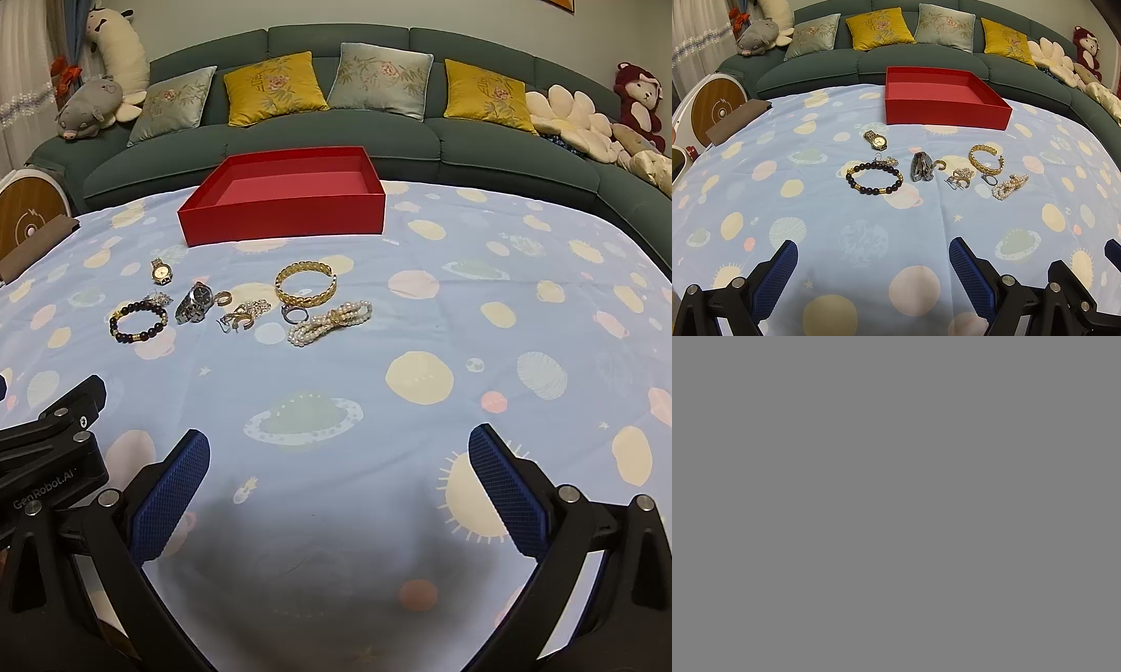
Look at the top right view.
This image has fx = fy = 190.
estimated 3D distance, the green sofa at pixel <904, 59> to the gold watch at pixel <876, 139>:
81.0 cm
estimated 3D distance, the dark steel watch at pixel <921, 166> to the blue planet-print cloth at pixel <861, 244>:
12.4 cm
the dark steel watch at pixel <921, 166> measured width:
3.1 cm
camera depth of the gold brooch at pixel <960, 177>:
23.1 cm
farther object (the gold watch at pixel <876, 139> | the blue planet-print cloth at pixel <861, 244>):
The gold watch
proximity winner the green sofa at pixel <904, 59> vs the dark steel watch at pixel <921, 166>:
The dark steel watch
